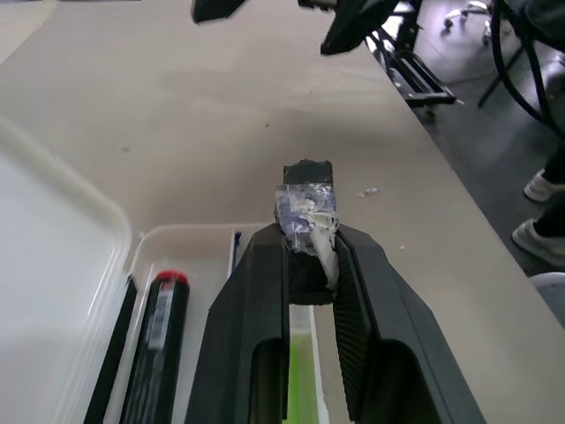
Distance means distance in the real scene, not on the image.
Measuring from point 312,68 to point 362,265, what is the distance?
0.339 metres

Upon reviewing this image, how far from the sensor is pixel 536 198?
4.078 feet

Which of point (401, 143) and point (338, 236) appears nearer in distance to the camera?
point (338, 236)

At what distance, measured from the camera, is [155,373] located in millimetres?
140

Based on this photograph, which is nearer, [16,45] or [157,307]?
[157,307]

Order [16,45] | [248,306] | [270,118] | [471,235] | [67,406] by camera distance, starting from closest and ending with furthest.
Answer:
[248,306]
[67,406]
[471,235]
[270,118]
[16,45]

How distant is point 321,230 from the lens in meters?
0.090

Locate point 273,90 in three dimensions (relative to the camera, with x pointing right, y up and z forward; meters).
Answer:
(-0.008, 0.119, 0.332)

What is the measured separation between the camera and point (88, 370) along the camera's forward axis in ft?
0.467

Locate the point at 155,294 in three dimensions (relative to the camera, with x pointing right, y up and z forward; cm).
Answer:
(-5.8, -3.7, 16.1)

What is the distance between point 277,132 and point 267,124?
15mm

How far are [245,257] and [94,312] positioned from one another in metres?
0.117

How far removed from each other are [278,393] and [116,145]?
256mm

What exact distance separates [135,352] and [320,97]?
262 mm

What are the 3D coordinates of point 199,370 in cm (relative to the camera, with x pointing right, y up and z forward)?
(-1.4, -2.7, 5.9)

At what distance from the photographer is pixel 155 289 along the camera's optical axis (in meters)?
0.163

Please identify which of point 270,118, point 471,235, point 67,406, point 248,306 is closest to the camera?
point 248,306

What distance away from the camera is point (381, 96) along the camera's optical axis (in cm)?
32.6

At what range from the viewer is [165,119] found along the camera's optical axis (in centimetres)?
29.6

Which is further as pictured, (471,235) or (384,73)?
(384,73)

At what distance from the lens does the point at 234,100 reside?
0.319 metres

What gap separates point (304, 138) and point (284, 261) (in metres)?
0.213

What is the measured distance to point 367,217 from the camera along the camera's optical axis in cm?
21.3
